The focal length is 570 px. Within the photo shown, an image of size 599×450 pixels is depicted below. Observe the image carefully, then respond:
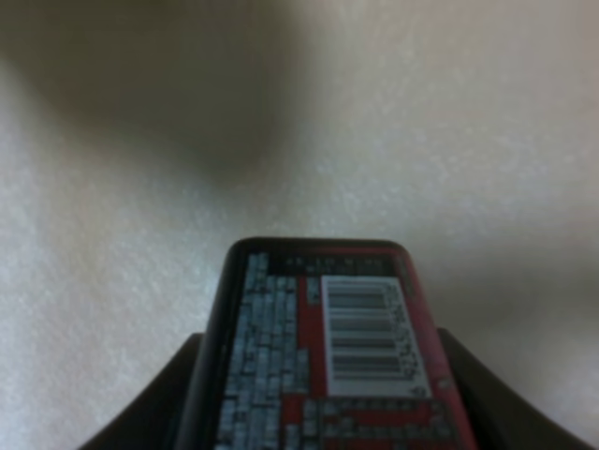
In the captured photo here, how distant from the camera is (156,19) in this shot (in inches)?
5.27

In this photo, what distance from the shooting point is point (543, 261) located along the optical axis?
0.162m

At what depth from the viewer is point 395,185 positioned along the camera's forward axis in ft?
0.492

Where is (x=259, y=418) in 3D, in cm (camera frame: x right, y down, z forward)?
(-0.6, 2.6, 7.8)

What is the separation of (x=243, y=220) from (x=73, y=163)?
1.74 inches

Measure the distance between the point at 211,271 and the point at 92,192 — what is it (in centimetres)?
3.6

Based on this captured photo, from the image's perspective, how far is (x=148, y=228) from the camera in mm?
148

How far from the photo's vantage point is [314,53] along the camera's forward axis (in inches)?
5.46

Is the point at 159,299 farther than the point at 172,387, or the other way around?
the point at 159,299

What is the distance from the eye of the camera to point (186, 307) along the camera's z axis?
156 mm

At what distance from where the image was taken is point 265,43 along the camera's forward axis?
0.137 metres

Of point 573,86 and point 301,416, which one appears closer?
point 301,416

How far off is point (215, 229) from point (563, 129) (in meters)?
0.095

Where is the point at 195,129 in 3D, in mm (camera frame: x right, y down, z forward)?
(-26, -24, 142)

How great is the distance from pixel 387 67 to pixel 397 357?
3.12 inches

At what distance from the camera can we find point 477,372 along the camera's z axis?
0.307ft

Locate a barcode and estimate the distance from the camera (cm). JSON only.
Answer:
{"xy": [331, 356], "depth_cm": 8.8}

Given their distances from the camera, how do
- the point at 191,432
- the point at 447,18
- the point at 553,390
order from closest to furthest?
the point at 191,432
the point at 447,18
the point at 553,390
